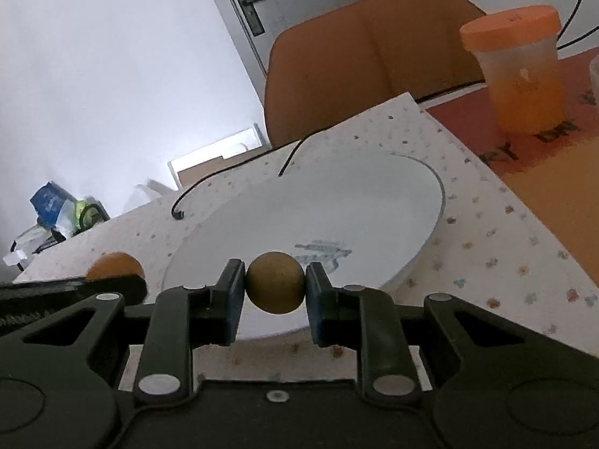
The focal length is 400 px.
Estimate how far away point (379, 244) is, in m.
0.262
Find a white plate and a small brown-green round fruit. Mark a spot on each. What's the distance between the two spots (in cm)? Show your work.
White plate: at (362, 215), depth ~ 29.8 cm
Small brown-green round fruit: at (273, 278), depth ~ 12.4 cm
Gap across the image ~ 6.5 cm
Depth gap = 29.8 - 12.4 = 17.4 cm
Straight-line distance = sqrt(gap across the image**2 + depth gap**2) = sqrt(6.5**2 + 17.4**2) = 18.6 cm
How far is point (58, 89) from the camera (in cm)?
173.7
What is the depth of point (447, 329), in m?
0.073
